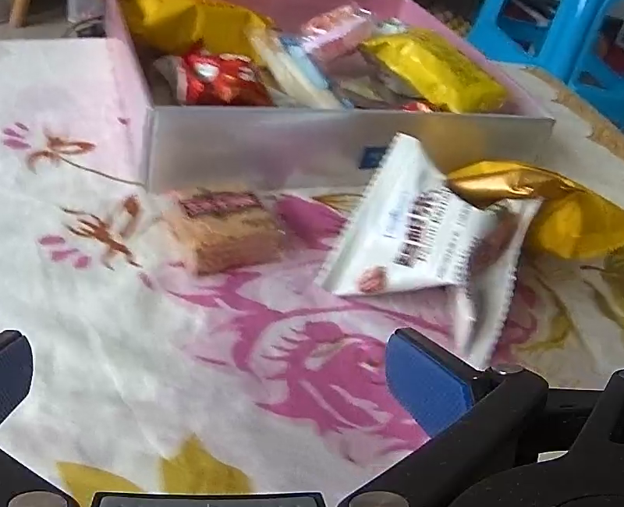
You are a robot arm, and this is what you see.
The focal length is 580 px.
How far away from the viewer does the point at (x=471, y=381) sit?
4.3 in
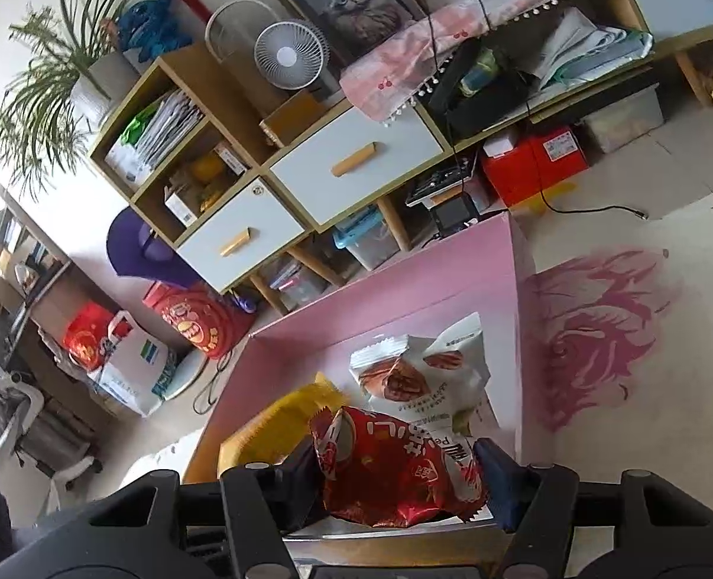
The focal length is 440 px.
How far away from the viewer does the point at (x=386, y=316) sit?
13.1 in
